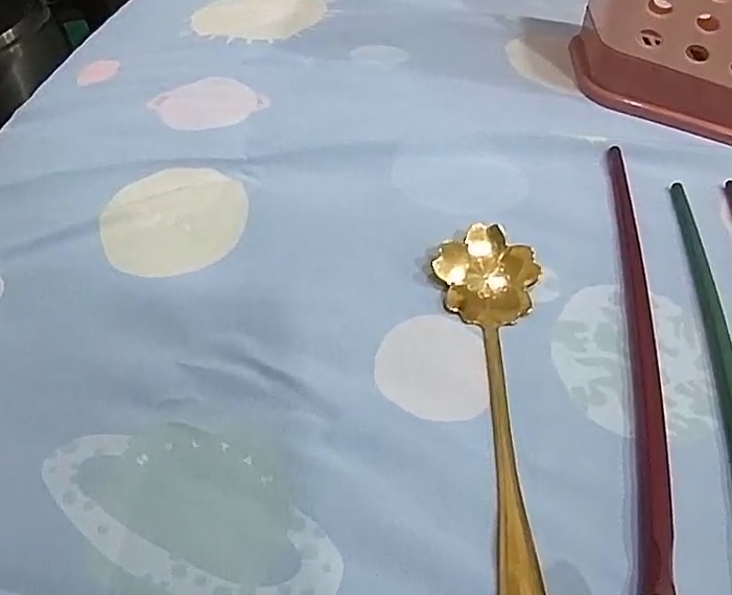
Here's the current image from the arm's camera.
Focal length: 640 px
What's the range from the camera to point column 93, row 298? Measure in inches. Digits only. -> 6.5
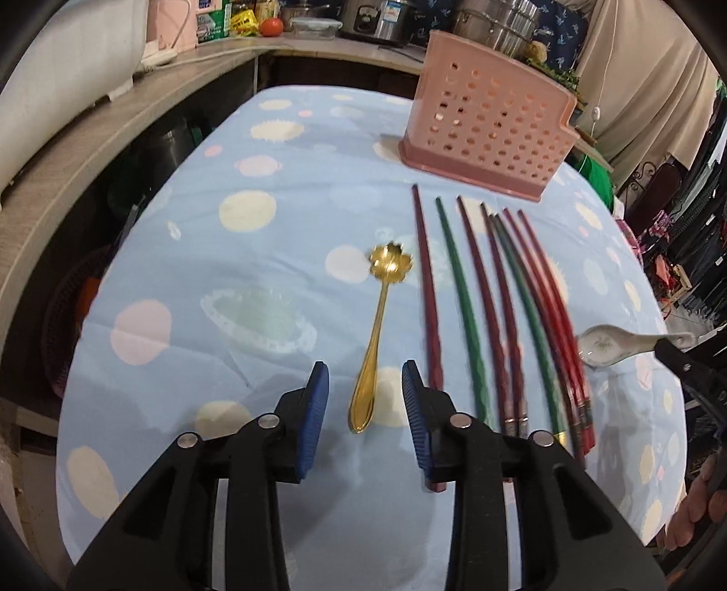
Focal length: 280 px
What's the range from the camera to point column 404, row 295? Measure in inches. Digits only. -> 6.9
